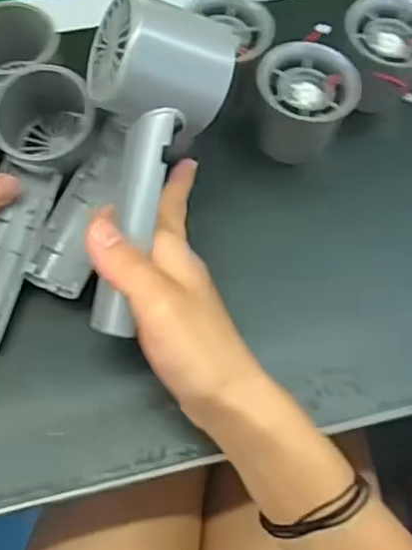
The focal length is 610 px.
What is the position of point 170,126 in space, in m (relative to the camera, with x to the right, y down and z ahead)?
(-0.017, -0.069, 0.278)

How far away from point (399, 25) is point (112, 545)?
411mm

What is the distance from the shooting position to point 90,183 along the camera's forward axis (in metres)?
0.345

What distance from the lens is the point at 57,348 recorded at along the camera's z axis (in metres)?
0.326

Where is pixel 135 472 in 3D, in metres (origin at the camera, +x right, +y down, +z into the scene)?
(-0.036, 0.100, 0.315)

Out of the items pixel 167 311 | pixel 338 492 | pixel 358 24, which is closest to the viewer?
pixel 167 311

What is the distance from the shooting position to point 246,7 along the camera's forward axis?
14.33 inches

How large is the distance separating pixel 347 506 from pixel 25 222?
222 millimetres

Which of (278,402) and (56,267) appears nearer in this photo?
(278,402)

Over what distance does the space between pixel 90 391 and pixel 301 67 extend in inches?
8.92

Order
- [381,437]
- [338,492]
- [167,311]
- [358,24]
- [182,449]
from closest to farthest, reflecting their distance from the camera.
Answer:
[167,311] → [338,492] → [182,449] → [358,24] → [381,437]

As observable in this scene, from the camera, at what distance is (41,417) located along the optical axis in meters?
0.321

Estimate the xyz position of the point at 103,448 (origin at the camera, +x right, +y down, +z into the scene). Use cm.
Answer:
(-5.3, 8.9, 31.8)

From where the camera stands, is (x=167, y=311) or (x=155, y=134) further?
(x=155, y=134)

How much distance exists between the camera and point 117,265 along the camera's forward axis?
258 millimetres

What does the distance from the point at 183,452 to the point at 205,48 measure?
0.199 meters

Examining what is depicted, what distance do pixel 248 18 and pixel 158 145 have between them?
14.4cm

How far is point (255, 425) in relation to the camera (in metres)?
0.261

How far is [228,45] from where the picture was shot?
275 millimetres

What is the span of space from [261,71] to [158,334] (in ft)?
0.595

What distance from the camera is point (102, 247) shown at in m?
0.260

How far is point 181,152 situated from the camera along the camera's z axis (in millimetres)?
373

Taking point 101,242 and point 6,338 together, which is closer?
point 101,242
